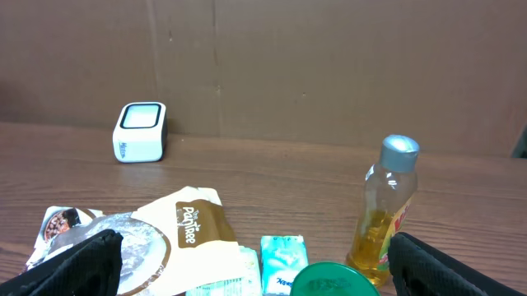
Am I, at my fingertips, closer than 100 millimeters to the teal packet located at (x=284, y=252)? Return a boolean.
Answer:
false
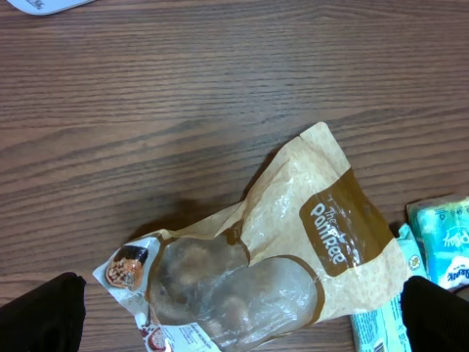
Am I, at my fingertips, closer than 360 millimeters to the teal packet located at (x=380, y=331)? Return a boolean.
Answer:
true
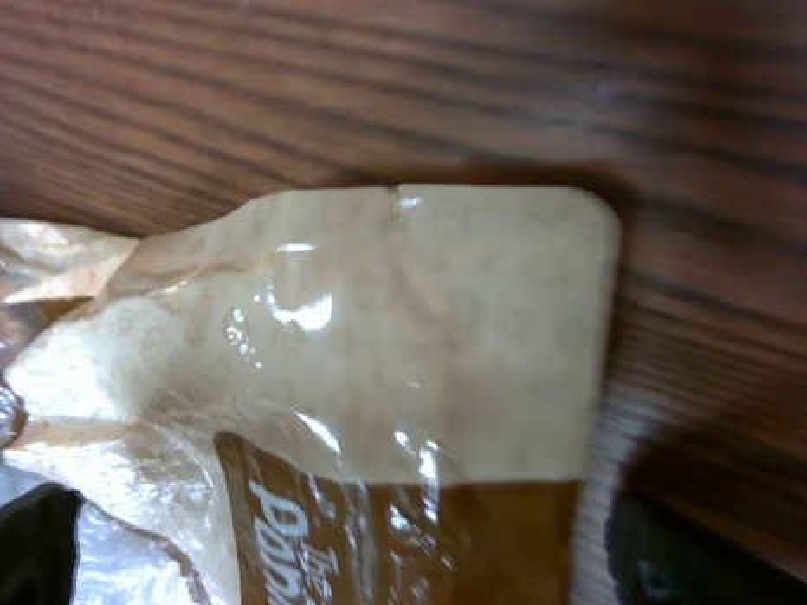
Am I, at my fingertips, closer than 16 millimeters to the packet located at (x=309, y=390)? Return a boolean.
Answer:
false
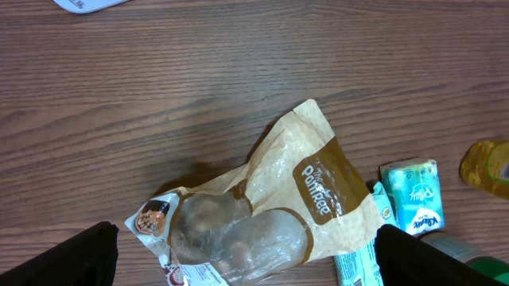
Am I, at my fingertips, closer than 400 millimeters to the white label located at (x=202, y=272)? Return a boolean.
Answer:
true
